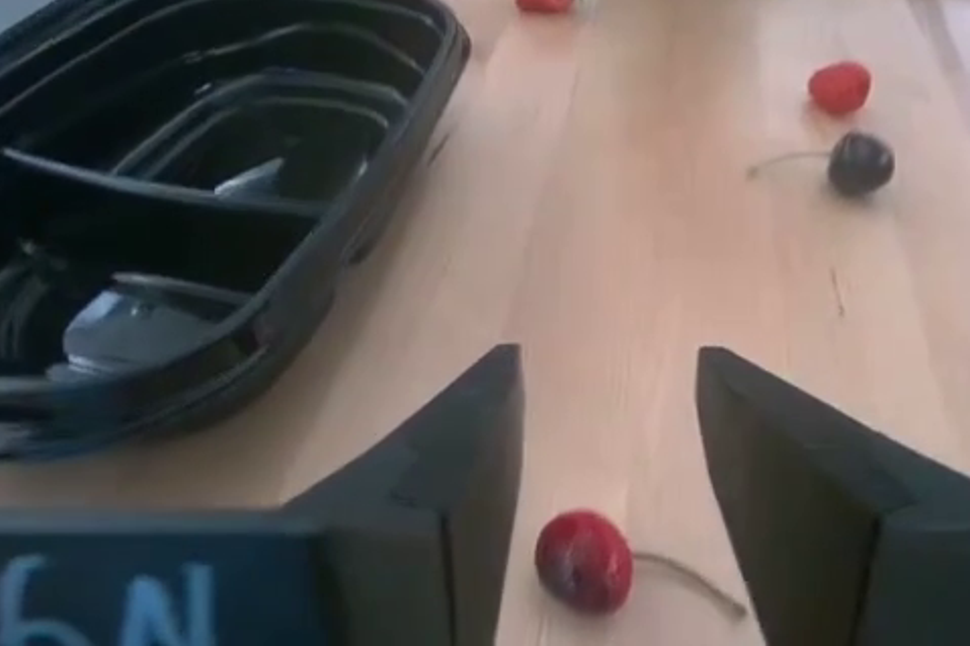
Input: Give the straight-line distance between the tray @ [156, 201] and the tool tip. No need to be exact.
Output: 172 millimeters
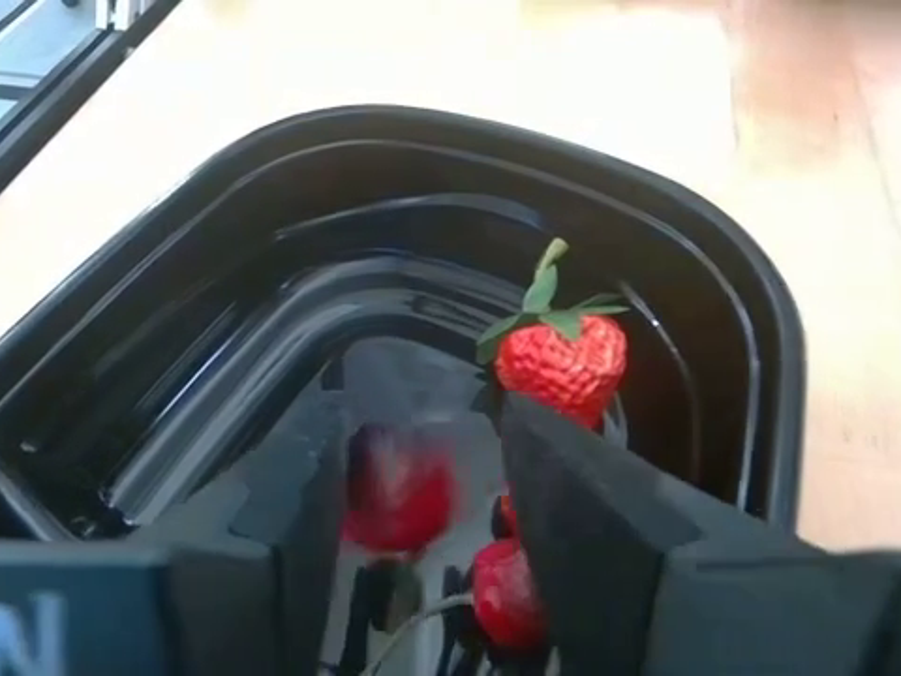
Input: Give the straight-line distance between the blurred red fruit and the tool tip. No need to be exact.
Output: 54 millimeters
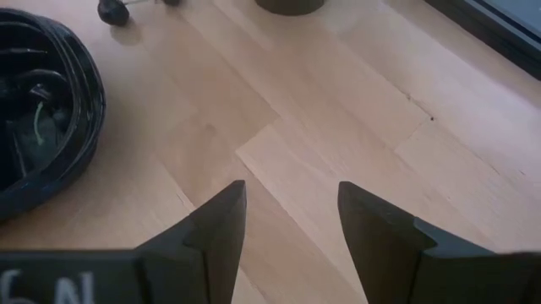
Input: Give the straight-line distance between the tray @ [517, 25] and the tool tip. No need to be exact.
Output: 280 millimeters
